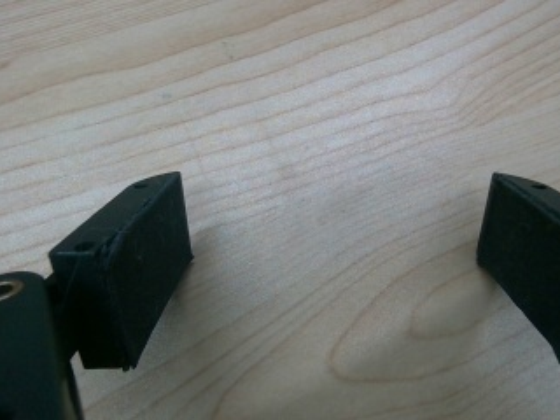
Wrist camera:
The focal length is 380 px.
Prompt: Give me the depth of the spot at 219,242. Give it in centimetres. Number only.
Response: 10.4

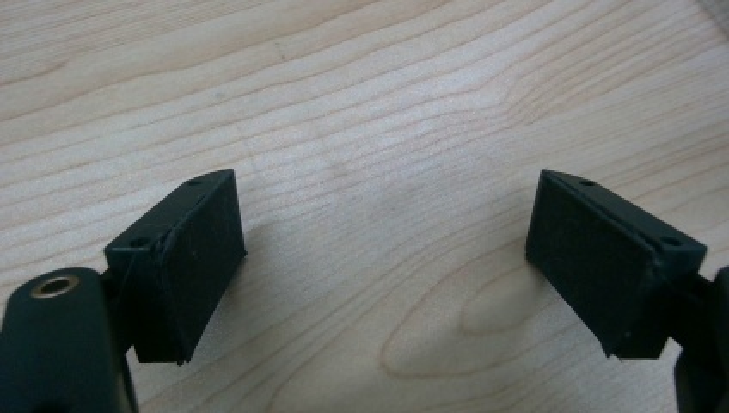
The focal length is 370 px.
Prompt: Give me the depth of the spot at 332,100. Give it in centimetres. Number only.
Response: 12.1

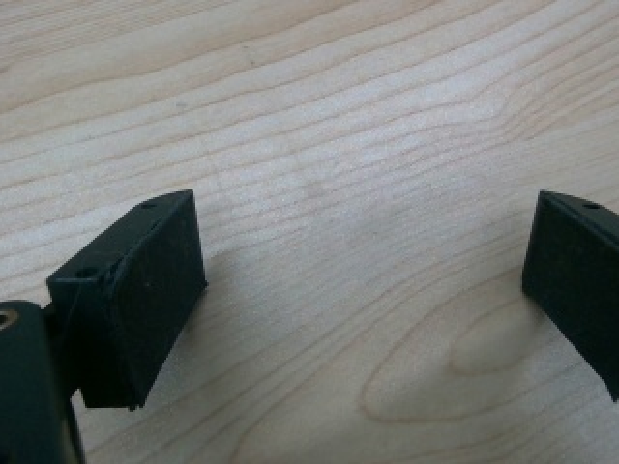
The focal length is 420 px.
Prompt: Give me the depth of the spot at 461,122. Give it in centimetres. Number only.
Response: 11.8

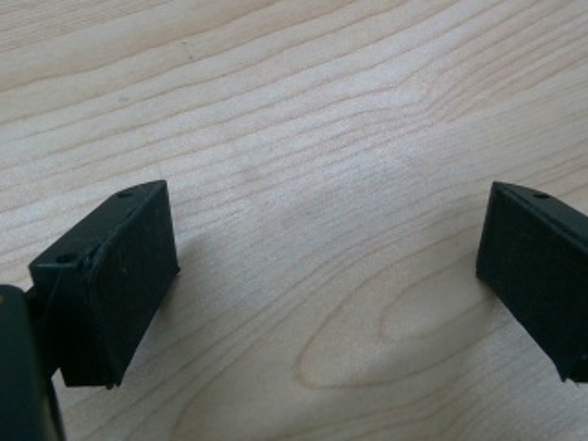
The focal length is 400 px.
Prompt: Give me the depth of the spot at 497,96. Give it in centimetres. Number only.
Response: 12.4

